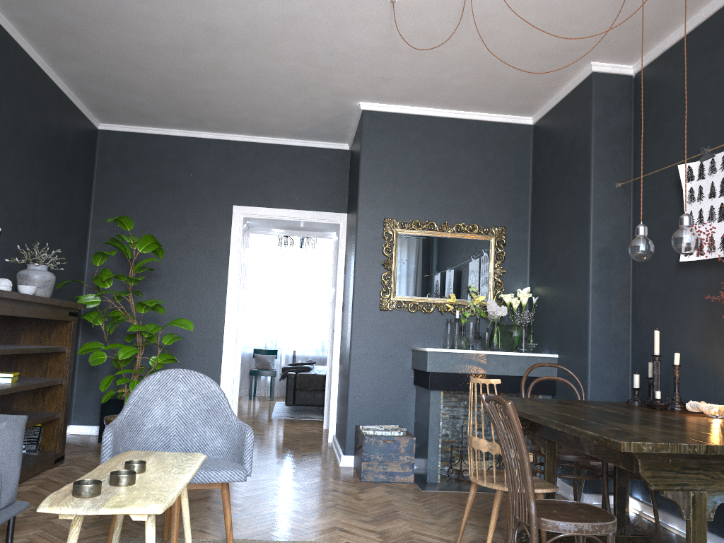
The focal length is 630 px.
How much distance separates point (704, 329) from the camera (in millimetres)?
3481

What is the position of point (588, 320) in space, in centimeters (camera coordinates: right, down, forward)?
(152, 26, 421)

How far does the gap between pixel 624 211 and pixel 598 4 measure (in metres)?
1.38

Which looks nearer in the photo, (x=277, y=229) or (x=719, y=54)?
(x=719, y=54)

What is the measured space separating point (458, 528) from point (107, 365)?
3.95 m

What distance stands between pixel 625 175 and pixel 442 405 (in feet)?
6.79

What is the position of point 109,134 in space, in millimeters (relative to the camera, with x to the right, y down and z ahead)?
(-2488, -1449, 6187)

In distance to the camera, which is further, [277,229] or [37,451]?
[277,229]

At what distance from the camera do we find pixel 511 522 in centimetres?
241

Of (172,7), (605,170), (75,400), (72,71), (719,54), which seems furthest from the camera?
(75,400)

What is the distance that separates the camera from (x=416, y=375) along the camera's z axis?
5058 mm

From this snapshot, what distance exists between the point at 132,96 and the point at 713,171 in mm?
4494

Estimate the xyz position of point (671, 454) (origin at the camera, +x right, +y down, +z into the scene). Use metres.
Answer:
(1.04, 0.58, 2.11)

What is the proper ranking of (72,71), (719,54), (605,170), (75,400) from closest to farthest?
(719,54)
(605,170)
(72,71)
(75,400)

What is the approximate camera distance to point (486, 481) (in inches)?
113

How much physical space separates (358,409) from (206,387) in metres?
2.20

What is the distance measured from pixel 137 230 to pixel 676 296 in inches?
187

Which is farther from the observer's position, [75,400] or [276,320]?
[276,320]

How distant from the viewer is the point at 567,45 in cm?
413

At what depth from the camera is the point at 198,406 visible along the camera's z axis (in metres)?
3.05

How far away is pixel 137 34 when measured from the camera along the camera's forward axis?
4.28m

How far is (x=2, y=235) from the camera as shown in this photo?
14.2 ft

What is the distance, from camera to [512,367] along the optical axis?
463 cm
